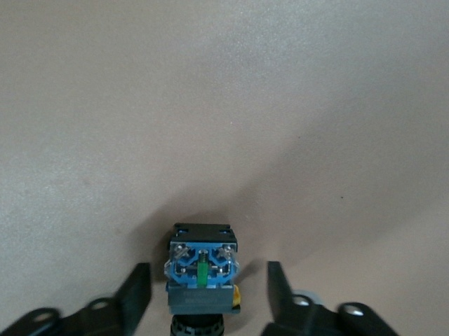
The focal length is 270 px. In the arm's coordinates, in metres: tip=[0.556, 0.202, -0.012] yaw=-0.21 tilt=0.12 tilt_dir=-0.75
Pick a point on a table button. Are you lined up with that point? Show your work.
Table button: pixel (202, 269)
Going straight down, the gripper lands at: (209, 273)
Error right in the image ≈ -0.004 m
Error up in the image ≈ 0.020 m
Image right, in the arm's axes = (cos(yaw), sin(yaw)) = (cos(-0.21), sin(-0.21)) = (0.978, -0.208)
Image up, in the arm's axes = (-sin(yaw), cos(yaw)) = (0.208, 0.978)
Move = error right * image right + error up * image up = -0.004 * (0.978, -0.208) + 0.020 * (0.208, 0.978) = (0.000, 0.020) m
New position = tip + move = (0.556, 0.202) + (0.000, 0.020) = (0.556, 0.222) m
Distance to move = sqrt(0.000^2 + 0.020^2) = 0.02000 m
Lined up (within 0.02 m)? 0.02000 >= 0.02, so no
